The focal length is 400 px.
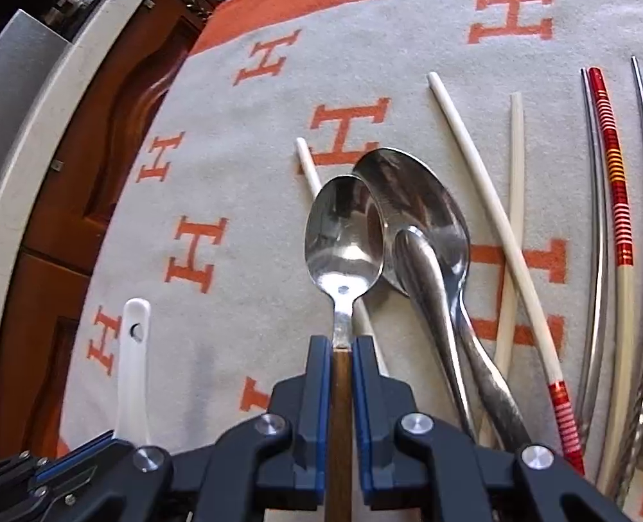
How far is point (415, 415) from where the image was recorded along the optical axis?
82mm

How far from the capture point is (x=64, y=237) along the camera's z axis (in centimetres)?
35.4

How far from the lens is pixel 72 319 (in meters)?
0.367

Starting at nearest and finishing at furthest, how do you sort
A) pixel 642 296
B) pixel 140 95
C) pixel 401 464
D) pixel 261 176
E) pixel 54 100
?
pixel 401 464
pixel 642 296
pixel 261 176
pixel 54 100
pixel 140 95

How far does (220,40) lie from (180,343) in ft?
0.891

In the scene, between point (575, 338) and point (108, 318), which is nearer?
point (575, 338)

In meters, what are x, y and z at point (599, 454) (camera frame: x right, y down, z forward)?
(0.090, 0.065, 0.094)

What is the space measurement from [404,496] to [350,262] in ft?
0.265

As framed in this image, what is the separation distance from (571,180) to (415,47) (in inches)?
4.51

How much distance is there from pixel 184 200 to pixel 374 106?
14.0 cm

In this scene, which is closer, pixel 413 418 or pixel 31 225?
pixel 413 418

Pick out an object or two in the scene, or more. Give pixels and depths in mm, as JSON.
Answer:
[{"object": "wooden-handled metal spoon", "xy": [343, 239], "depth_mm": 133}]

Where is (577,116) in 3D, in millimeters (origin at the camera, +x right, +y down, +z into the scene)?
(106, -60, 131)

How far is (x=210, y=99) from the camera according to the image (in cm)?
28.1

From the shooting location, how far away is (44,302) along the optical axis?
337mm

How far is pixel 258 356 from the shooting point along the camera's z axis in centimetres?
18.0

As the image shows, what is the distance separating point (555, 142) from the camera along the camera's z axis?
0.134 meters

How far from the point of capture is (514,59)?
15.4 centimetres
